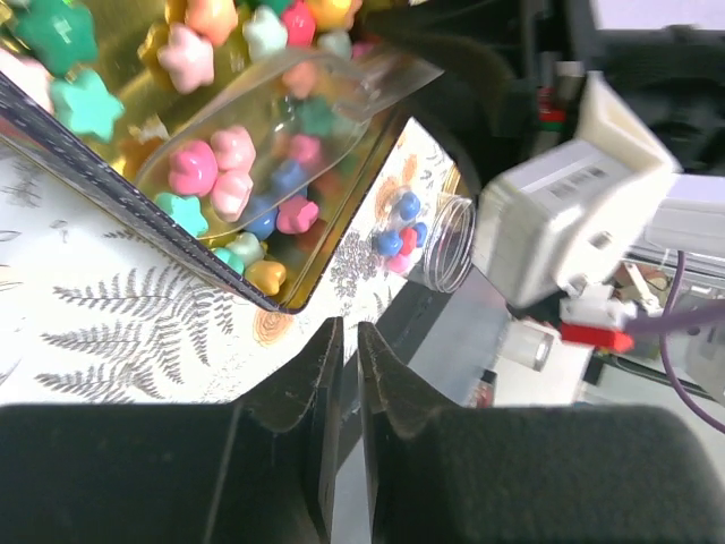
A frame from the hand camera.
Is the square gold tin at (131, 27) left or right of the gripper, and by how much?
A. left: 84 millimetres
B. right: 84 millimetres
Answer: A. left: 84 millimetres
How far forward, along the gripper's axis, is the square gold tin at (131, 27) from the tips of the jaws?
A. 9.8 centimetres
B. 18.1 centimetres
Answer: A. 9.8 centimetres
